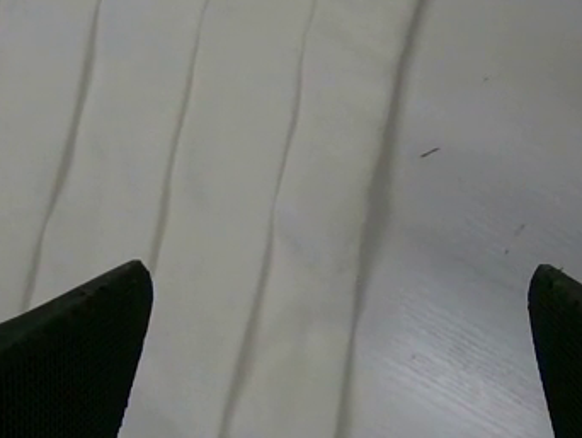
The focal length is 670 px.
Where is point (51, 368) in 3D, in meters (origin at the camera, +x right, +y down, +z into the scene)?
(-0.036, 0.023, 0.108)

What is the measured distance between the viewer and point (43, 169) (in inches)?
11.06

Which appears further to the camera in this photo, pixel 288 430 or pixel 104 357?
pixel 288 430

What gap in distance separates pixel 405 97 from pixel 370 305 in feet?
0.283

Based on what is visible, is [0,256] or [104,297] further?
[0,256]

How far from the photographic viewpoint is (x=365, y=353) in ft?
0.924

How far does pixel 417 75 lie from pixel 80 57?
0.130 meters

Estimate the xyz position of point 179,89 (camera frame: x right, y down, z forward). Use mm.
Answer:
(-42, -50, 262)

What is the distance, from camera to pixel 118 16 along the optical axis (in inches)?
10.13

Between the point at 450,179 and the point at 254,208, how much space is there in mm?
78

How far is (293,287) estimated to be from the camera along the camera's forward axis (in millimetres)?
278

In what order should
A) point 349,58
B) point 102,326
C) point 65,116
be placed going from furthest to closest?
1. point 65,116
2. point 349,58
3. point 102,326

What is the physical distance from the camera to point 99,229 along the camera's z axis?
28.7 centimetres

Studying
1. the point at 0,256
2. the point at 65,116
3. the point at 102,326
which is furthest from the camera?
the point at 0,256

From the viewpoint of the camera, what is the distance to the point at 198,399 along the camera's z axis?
305mm

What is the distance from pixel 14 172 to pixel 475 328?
198 millimetres

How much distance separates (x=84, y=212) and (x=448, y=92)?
0.510 feet

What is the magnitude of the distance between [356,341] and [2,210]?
157 millimetres

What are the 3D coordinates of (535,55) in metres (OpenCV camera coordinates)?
(0.088, -0.059, 0.230)

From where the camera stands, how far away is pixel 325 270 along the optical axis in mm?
273

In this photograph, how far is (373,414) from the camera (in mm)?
290

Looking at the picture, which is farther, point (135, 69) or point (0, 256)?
point (0, 256)

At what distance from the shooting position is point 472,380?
0.903 ft
